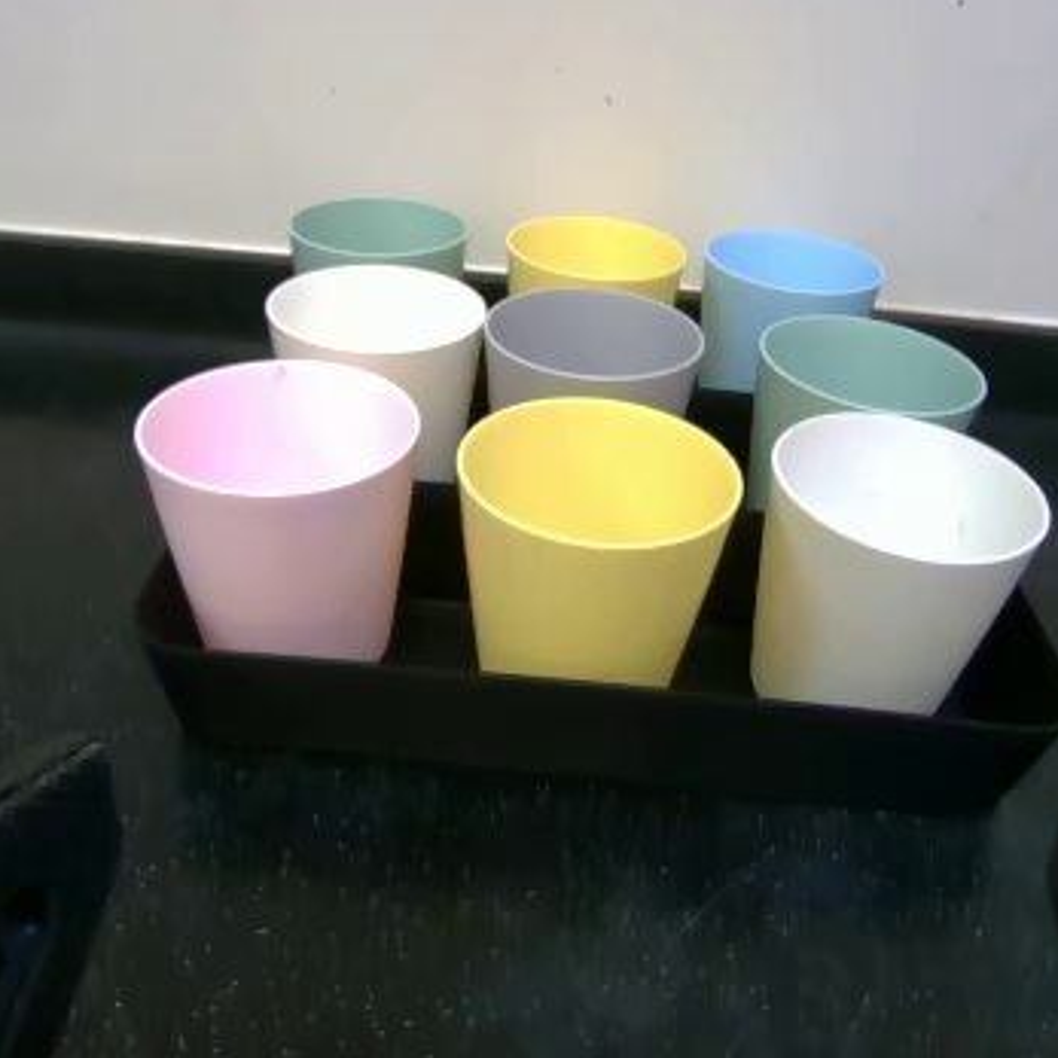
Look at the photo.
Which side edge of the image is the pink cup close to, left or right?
left
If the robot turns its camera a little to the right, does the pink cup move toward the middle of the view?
no
